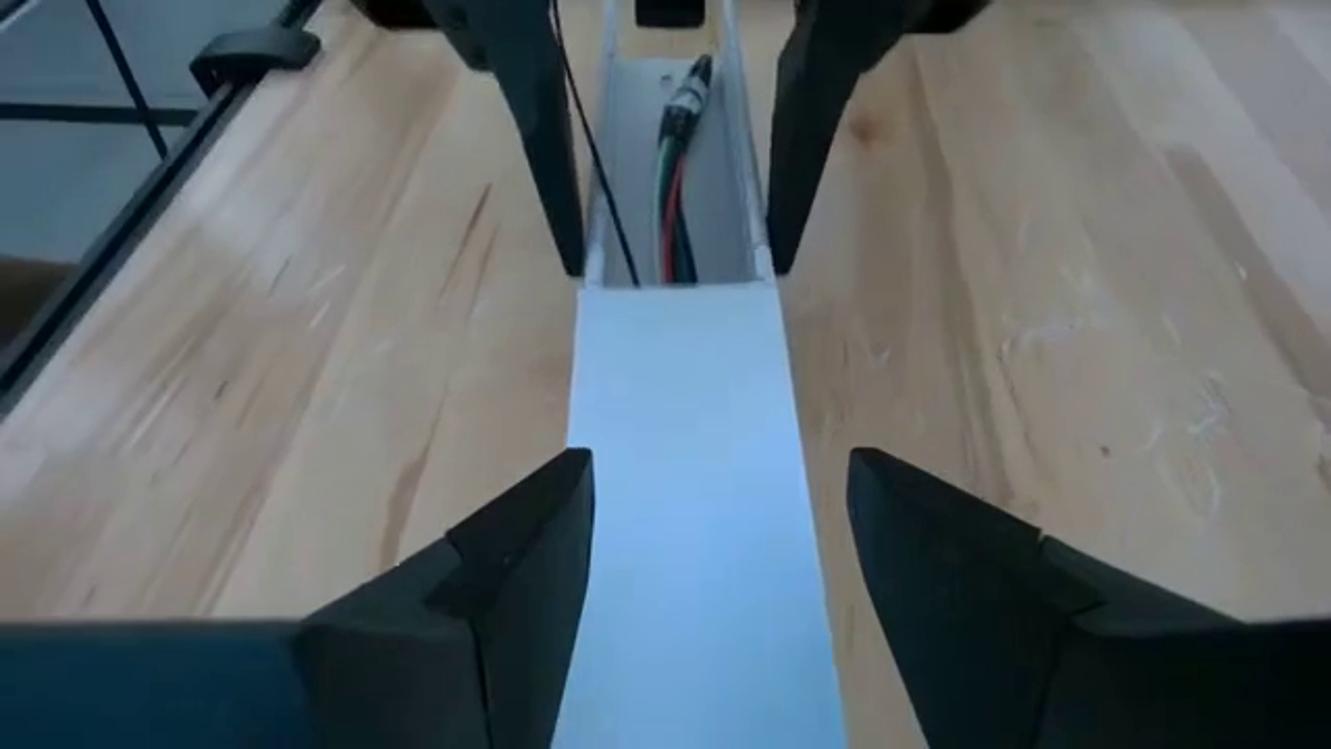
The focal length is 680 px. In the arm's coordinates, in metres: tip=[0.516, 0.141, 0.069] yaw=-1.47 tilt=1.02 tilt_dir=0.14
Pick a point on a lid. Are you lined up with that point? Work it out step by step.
Lid: at (687, 479)
Spot straight below the gripper: (728, 552)
Offset right in the image ≈ -0.008 m
Offset up in the image ≈ 0.015 m
Image right, in the arm's axes = (cos(yaw), sin(yaw)) = (cos(-1.47), sin(-1.47)) = (0.101, -0.995)
Image up, in the arm's axes = (-sin(yaw), cos(yaw)) = (0.995, 0.101)
Move = offset right × image right + offset up × image up = -0.008 × (0.101, -0.995) + 0.015 × (0.995, 0.101) = (0.014, 0.009) m
Goal = tip + move = (0.516, 0.141) + (0.014, 0.009) = (0.530, 0.150) m
Length of the move = √(0.014² + 0.009²) = 0.017 m
Lined up (within 0.02 m)? 0.017 < 0.02, so yes
